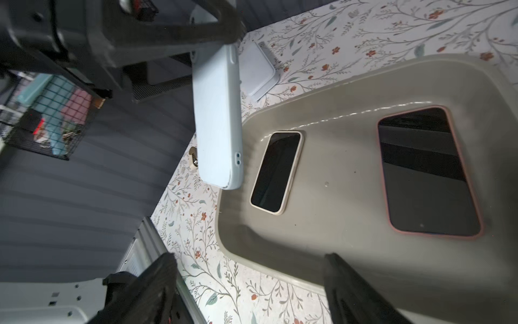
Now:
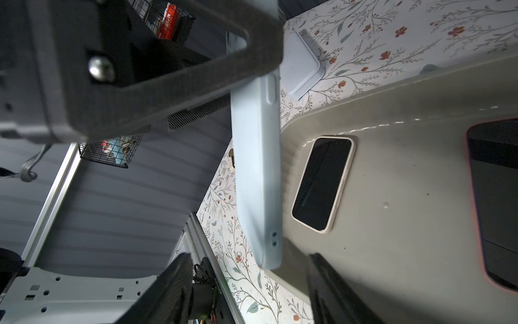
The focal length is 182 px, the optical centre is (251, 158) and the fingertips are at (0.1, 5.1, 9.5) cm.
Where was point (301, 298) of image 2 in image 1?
[260, 271]
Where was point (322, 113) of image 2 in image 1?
[277, 109]
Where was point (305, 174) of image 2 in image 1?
[262, 166]
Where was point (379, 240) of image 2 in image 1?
[321, 214]
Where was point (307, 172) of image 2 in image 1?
[264, 163]
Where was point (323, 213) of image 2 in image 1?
[278, 198]
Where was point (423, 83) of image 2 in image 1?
[349, 84]
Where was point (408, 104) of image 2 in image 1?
[341, 103]
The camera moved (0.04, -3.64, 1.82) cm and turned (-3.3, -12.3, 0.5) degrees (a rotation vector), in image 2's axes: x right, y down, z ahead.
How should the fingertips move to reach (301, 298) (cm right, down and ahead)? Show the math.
Match in image 1: (260, 271)
Lens distortion: small
Without the rotation = (260, 271) rotated by (3.3, 12.3, -0.5) degrees = (300, 260)
Parallax in y = 260 - 298 = -38 px
Pixels from centre = 260 - 158 = 102 px
Depth = (focal length * move down - pixels from centre * move ahead) / parallax = (182 * (-3.64) - 102 * 1.82) / (-38) = (-662.48 - 185.64) / (-38) = -848.12 / (-38) = 22.3 cm
Right of the camera ≈ 6.2 cm
Down from the camera ≈ 16.0 cm
Offset = (right, down, depth) - fingertips = (6.2, 16.0, 22.3) - (0.1, 5.1, 9.5) = (6.1, 10.9, 12.8) cm
Between the fingers? no
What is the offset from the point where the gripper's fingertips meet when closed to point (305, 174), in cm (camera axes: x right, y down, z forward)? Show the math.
Match in image 1: (262, 166)
Lens distortion: small
Without the rotation = (262, 166) rotated by (3.3, 12.3, -0.5) degrees = (302, 155)
Parallax in y = 155 - 174 = -19 px
Pixels from centre = 155 - 158 = -3 px
Depth = (focal length * move down - pixels from centre * move ahead) / parallax = (182 * (-3.64) - (-3) * 1.82) / (-19) = (-662.48 - (-5.46)) / (-19) = -657.02 / (-19) = 34.6 cm
Right of the camera ≈ 10.4 cm
Down from the camera ≈ 2.7 cm
Offset = (right, down, depth) - fingertips = (10.4, 2.7, 34.6) - (0.1, 5.1, 9.5) = (10.3, -2.4, 25.1) cm
Between the fingers? no
